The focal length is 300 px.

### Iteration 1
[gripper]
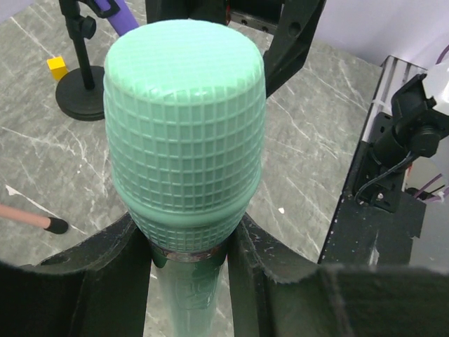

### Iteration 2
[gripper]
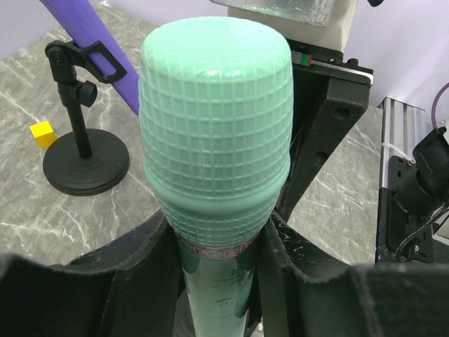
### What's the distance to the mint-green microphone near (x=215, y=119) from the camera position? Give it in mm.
~62 mm

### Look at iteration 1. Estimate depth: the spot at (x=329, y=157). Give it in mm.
~520 mm

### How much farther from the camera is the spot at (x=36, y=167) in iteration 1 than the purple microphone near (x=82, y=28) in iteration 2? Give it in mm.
139 mm

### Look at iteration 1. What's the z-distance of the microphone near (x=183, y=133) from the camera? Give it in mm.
~63 mm

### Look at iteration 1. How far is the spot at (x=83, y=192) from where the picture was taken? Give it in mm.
~418 mm

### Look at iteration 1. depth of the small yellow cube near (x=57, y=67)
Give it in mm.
~495 mm

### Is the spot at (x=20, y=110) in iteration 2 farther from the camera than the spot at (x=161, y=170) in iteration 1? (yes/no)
yes

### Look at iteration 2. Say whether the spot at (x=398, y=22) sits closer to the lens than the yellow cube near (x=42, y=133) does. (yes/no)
no

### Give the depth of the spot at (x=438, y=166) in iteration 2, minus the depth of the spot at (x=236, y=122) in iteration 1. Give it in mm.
321 mm

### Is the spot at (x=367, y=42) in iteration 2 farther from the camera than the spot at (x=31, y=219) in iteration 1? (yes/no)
yes

